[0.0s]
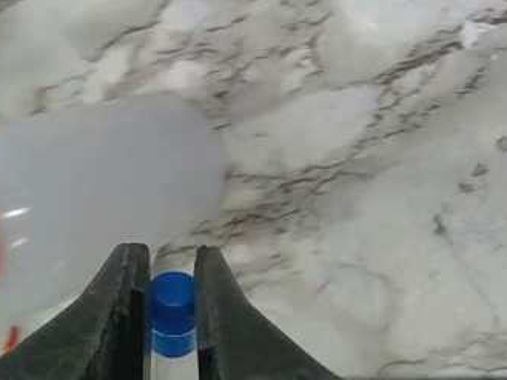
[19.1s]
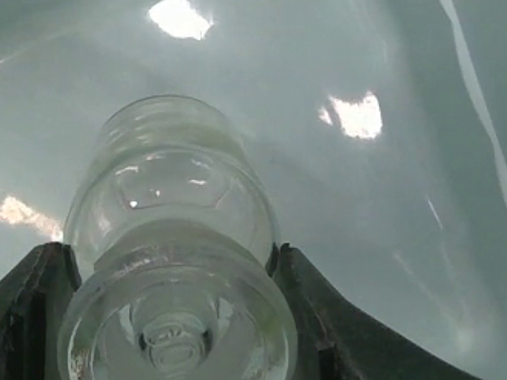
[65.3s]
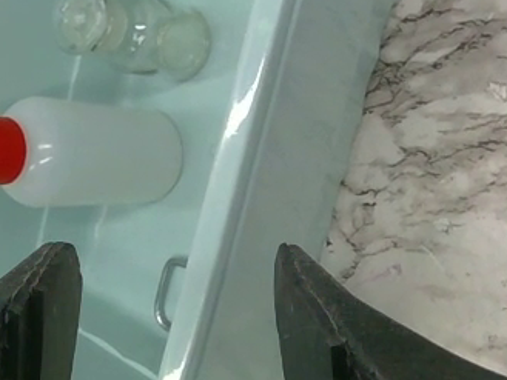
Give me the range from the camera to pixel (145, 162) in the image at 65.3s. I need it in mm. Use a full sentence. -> Relative to the camera, pixel (145, 162) in the image at 65.3s sits at a depth of 383 mm.
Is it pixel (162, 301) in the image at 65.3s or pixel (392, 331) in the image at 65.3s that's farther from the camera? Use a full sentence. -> Of pixel (162, 301) in the image at 65.3s and pixel (392, 331) in the image at 65.3s, the one sitting further away is pixel (162, 301) in the image at 65.3s.
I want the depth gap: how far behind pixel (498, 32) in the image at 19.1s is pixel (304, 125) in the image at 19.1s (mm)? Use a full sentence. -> Pixel (304, 125) in the image at 19.1s is more remote from the camera than pixel (498, 32) in the image at 19.1s by 59 mm.
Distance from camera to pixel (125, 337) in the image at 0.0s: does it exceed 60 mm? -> Yes.
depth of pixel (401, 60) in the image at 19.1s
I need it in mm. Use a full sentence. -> The range from the camera to pixel (401, 60) in the image at 19.1s is 212 mm.
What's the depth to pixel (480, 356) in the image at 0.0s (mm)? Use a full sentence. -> Relative to the camera, pixel (480, 356) in the image at 0.0s sits at a depth of 239 mm.
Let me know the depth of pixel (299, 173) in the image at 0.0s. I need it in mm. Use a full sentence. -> The distance between the lens and pixel (299, 173) in the image at 0.0s is 252 mm.
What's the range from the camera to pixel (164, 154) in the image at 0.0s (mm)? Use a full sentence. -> The camera is separated from pixel (164, 154) in the image at 0.0s by 226 mm.
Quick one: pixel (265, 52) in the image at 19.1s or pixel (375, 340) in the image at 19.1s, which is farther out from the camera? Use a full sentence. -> Of pixel (375, 340) in the image at 19.1s and pixel (265, 52) in the image at 19.1s, the one with the larger depth is pixel (265, 52) in the image at 19.1s.
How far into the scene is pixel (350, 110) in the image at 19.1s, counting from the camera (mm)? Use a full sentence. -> Measured from the camera, pixel (350, 110) in the image at 19.1s is 219 mm away.
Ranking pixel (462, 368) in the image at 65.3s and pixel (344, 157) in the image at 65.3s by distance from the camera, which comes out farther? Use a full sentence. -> Of pixel (462, 368) in the image at 65.3s and pixel (344, 157) in the image at 65.3s, the camera is farther from pixel (344, 157) in the image at 65.3s.
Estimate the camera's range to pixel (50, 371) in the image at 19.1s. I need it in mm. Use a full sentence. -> The depth at pixel (50, 371) in the image at 19.1s is 113 mm.
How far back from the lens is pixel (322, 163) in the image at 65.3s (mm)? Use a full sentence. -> Measured from the camera, pixel (322, 163) in the image at 65.3s is 318 mm away.
